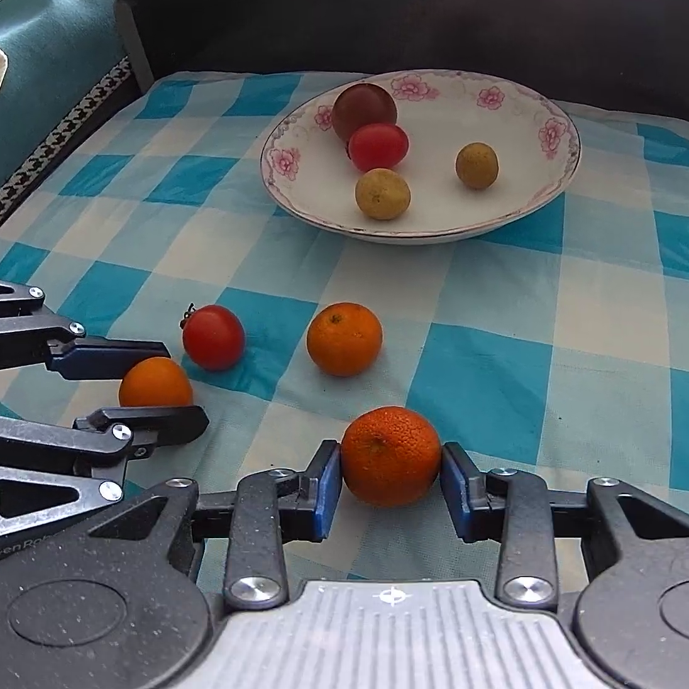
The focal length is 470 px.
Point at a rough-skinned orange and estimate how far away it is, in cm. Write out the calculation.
Position in the image: (389, 456)
Endpoints: (387, 406), (395, 507)
Size in the image = sqrt((395 - 387)**2 + (507 - 406)**2) = 101 px
Physical size ~ 3.0 cm
Distance from the camera = focal length * physical size / size in the image = 470 * 3.0 / 101 = 14.0 cm
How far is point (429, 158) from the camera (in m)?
0.273
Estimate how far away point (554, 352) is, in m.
0.195
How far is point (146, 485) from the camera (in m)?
0.175
